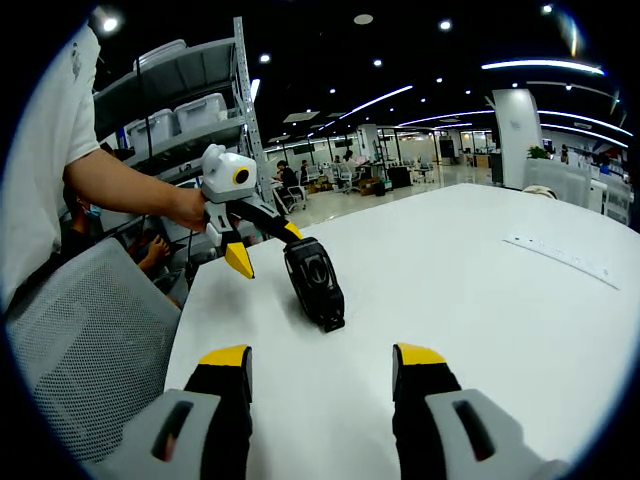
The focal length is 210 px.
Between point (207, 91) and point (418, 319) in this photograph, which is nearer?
point (418, 319)

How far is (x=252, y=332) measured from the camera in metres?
0.24

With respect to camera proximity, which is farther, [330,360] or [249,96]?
[249,96]

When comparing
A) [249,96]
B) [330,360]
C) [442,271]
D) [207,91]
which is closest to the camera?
[330,360]

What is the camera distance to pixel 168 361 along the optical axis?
21.2cm

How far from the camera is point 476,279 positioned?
0.23 m

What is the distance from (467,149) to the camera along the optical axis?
4830mm

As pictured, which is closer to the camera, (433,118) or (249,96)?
(249,96)

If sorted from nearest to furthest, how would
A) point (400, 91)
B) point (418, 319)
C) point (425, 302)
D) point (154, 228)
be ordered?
1. point (418, 319)
2. point (425, 302)
3. point (154, 228)
4. point (400, 91)

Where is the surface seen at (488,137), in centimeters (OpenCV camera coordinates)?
(485.8, -323.4, 412.9)

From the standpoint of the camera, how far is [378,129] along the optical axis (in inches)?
203.93

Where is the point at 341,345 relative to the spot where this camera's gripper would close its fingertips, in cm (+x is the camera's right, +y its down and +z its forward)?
(1.4, 3.7, 7.0)

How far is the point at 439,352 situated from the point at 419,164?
19.171 feet

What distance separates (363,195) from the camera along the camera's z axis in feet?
14.92

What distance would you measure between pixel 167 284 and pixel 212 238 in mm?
1414

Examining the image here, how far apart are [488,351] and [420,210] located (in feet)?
1.61

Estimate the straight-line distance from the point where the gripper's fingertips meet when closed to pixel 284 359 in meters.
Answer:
0.09

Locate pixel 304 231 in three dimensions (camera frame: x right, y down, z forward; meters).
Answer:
(-0.051, -0.044, 0.576)

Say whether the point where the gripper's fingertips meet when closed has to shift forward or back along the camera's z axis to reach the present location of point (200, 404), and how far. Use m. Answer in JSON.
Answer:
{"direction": "back", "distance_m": 0.078}

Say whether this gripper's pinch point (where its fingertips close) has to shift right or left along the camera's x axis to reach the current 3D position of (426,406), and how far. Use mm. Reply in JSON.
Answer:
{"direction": "right", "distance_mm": 29}

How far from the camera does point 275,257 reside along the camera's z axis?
1.470ft

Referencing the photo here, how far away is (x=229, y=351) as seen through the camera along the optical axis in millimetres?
89

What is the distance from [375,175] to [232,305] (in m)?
4.94

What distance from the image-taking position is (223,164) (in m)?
0.25

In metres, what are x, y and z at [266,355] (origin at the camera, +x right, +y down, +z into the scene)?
(-0.060, 0.115, 0.198)

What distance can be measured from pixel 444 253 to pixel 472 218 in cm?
21.4

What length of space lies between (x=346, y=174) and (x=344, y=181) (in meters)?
0.21
